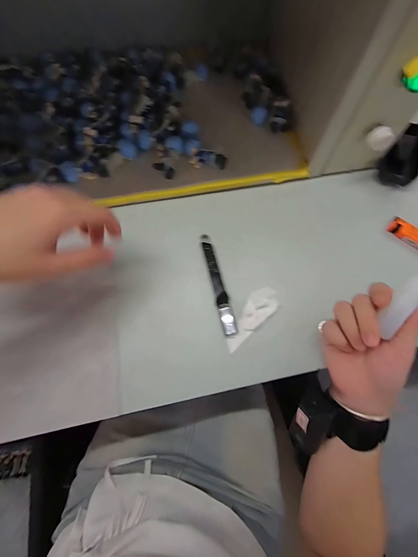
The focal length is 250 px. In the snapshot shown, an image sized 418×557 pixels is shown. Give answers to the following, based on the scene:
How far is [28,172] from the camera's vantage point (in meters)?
0.339

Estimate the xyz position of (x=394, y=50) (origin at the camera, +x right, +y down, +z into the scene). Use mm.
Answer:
(166, -204, 190)

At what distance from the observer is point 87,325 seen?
1.001 feet

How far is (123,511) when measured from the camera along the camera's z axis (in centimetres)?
34.3

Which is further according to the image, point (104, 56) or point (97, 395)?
point (104, 56)

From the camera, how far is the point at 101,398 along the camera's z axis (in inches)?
11.19

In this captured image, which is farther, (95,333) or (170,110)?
(170,110)

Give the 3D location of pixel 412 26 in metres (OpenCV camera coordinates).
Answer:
(0.169, -0.209, 0.175)

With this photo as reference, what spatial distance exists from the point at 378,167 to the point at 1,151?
0.534 m

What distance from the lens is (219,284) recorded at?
1.007 ft

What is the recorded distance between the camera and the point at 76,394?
28.6 centimetres

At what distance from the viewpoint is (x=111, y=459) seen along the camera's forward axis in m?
0.409

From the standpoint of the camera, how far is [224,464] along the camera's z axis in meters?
0.391

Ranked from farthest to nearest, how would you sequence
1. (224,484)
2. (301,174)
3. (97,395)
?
1. (224,484)
2. (301,174)
3. (97,395)

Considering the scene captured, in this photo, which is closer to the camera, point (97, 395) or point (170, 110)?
point (97, 395)

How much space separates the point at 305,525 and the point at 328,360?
7.65 inches

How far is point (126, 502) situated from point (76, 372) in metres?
0.196

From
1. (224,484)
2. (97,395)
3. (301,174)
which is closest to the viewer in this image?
(97,395)

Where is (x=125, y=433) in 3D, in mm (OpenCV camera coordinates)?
(-129, 242, 423)

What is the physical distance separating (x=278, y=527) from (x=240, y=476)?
9.2 centimetres

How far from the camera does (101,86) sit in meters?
0.373

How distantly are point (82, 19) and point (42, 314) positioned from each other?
1.464ft

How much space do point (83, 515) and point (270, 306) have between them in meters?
0.369
